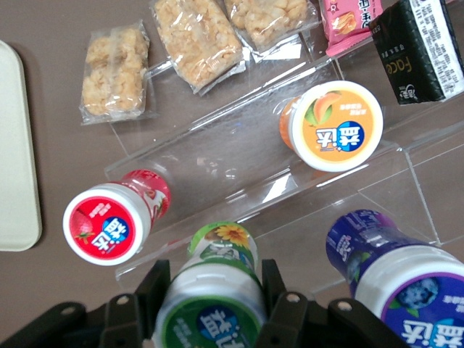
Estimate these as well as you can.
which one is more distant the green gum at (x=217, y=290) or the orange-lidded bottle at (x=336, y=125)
orange-lidded bottle
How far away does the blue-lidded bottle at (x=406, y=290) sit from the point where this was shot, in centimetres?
11.5
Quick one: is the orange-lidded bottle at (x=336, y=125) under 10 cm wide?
yes
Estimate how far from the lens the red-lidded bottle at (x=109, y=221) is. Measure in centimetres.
18.2
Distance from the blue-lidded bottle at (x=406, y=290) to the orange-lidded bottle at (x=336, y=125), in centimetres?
9.2
